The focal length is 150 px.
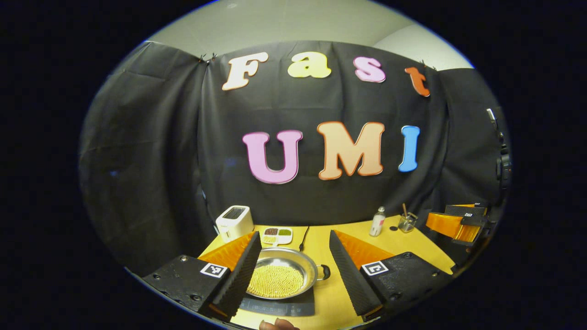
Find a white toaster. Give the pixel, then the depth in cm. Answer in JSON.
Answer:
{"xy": [234, 221], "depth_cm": 56.9}

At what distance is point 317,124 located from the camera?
64.4 cm

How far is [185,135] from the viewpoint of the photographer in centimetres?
64.6

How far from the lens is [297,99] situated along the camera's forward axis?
62.8 cm

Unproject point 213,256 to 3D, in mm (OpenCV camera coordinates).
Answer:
(-63, 81, 82)

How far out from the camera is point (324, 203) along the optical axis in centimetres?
73.8

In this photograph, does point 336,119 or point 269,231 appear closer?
point 336,119

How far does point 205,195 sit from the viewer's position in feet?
2.609

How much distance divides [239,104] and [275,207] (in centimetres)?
65.9

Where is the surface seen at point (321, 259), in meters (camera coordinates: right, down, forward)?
(0.115, 0.441, 0.495)

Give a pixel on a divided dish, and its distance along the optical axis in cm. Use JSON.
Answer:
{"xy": [276, 235], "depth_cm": 67.2}

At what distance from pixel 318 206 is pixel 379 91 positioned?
0.767 m

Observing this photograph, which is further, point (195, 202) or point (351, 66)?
point (195, 202)

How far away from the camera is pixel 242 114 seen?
675 mm

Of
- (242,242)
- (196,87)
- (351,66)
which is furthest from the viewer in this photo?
(196,87)

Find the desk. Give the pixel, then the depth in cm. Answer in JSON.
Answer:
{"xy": [357, 228], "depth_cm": 69.2}

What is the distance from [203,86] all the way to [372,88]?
38.31 inches

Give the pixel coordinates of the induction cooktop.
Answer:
(279, 305)

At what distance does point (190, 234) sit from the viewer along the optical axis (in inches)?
25.95

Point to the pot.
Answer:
(280, 275)

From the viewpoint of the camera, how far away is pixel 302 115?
0.642m

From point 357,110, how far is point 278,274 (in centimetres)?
84.0
